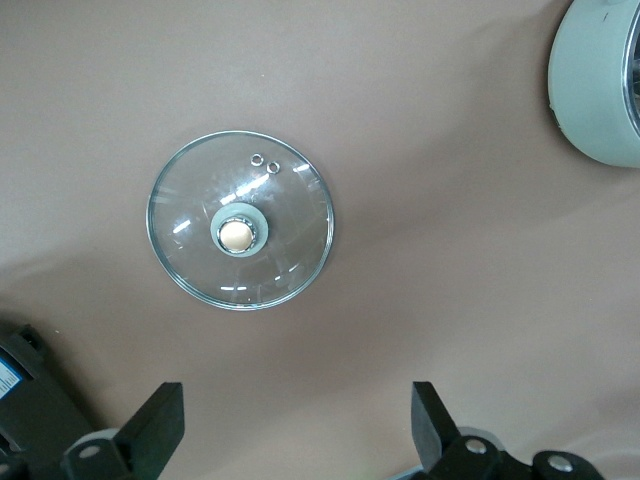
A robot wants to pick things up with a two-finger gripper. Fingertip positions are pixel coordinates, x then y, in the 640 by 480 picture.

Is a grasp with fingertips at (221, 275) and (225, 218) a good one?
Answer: No

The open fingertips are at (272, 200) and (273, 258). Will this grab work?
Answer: No

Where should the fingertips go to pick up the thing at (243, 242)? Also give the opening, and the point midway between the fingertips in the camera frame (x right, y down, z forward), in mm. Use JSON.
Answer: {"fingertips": [[236, 258], [242, 200]], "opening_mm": 74, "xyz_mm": [-102, -18, 473]}

